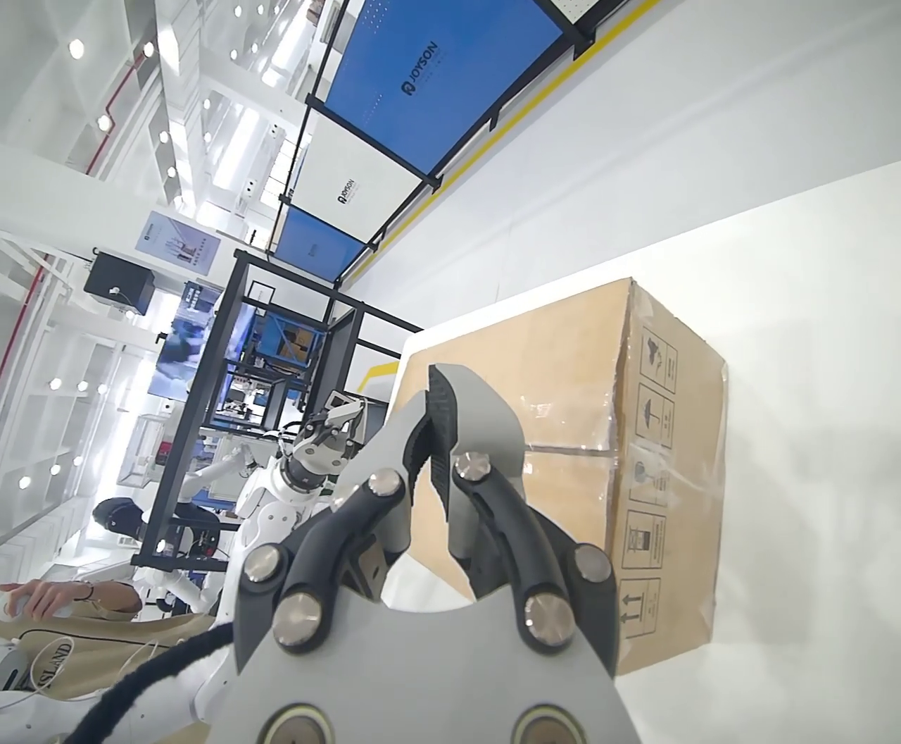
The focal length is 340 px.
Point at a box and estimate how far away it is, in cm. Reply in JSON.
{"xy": [617, 396], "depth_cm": 21.1}
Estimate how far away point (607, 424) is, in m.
0.210
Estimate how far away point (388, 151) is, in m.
2.686
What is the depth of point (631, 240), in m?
1.097
